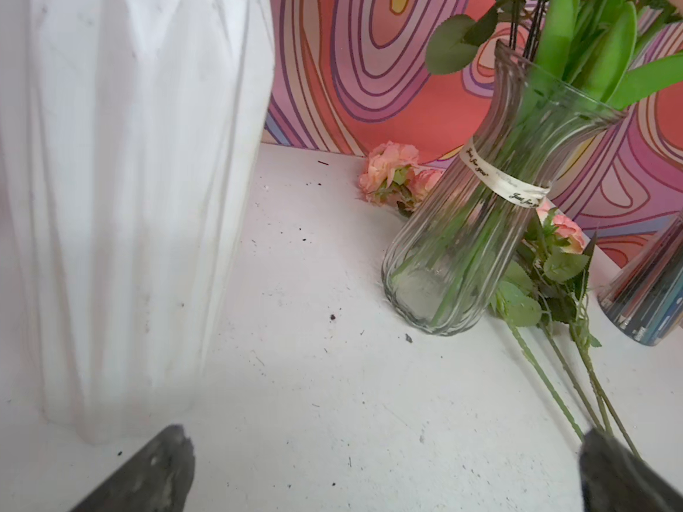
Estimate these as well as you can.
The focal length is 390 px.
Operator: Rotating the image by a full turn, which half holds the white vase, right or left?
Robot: left
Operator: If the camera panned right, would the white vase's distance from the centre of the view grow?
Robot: yes
